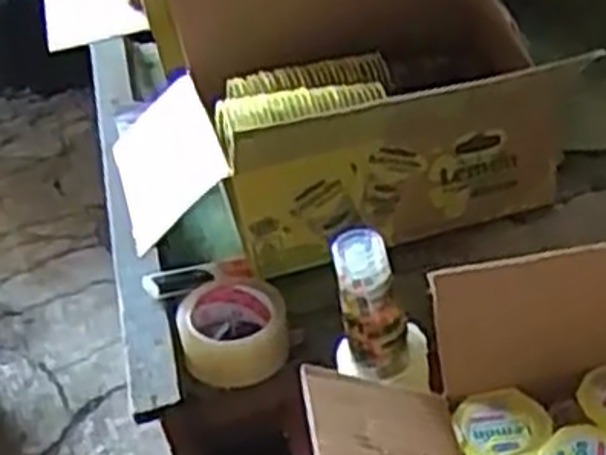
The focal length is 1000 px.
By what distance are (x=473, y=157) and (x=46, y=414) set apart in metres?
1.19

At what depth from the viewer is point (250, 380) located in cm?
92.1

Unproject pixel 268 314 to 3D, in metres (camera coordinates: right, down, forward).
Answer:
(-0.032, 0.083, 0.971)

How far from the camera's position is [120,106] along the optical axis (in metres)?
1.20

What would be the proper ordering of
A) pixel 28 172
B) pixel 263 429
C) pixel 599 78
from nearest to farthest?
pixel 263 429 < pixel 599 78 < pixel 28 172

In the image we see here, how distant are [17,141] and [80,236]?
569 mm

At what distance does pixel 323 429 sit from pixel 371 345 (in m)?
0.13

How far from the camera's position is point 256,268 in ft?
3.23

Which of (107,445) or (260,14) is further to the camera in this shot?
(107,445)

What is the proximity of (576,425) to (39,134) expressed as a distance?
214.1 centimetres

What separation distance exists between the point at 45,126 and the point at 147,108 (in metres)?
1.58

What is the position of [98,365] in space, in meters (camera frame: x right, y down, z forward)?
(-0.379, 0.259, 1.946)

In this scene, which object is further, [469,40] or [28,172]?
[28,172]

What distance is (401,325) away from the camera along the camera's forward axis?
2.594 ft

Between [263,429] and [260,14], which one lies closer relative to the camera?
[263,429]

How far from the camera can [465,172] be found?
3.246 ft

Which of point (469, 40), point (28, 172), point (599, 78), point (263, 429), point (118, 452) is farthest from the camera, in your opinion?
point (28, 172)

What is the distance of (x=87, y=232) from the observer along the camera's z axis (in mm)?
2224

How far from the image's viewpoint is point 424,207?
1.01m

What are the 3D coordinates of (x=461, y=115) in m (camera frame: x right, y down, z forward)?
(0.150, -0.106, 0.943)

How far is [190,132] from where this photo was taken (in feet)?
3.87

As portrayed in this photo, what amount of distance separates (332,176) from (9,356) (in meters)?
1.24

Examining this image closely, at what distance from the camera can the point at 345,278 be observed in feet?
2.48
